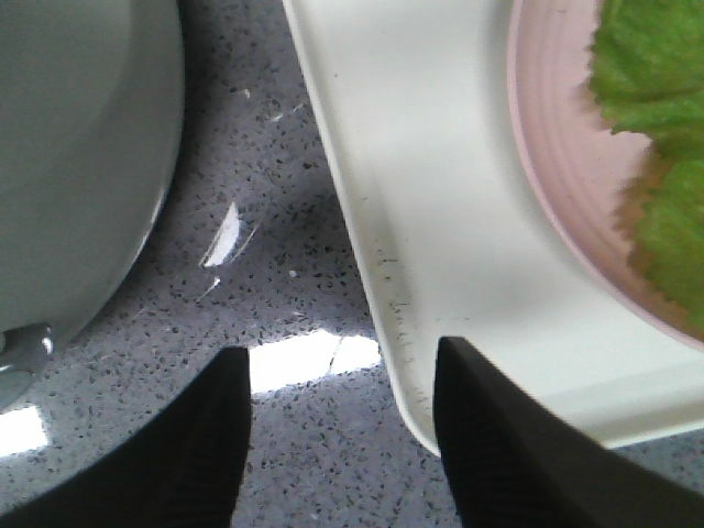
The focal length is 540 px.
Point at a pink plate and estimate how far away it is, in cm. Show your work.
Pixel: (592, 176)
Endpoints: (542, 201), (653, 158)
Size in the image = sqrt((653 - 542)^2 + (201 - 158)^2) = 119 px
Actual size: about 3.9 cm
Distance from the camera = focal length * actual size / size in the image = 540 * 3.9 / 119 = 17.7 cm
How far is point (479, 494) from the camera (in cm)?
8.9
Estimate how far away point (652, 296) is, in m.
0.173
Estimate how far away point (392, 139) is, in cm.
19.5
